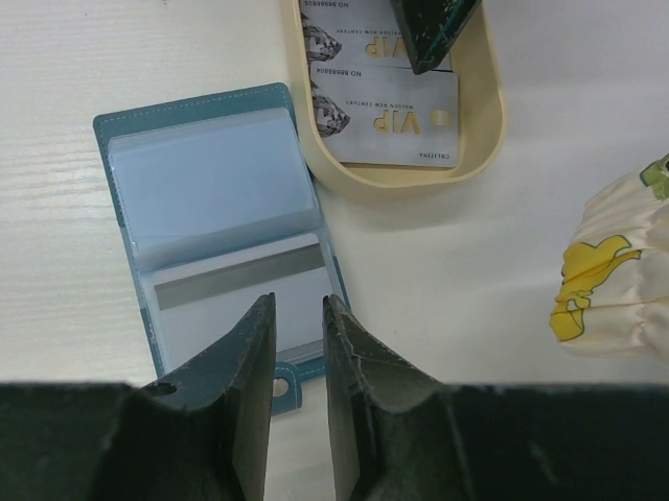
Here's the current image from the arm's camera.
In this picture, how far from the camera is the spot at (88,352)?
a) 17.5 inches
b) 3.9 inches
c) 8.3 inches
c

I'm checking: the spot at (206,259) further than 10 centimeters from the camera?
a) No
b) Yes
b

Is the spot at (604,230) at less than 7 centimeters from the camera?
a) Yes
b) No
b

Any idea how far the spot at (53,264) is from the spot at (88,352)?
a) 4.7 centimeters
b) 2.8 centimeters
a

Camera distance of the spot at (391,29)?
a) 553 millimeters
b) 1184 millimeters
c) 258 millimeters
c

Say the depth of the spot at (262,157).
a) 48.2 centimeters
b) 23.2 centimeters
b

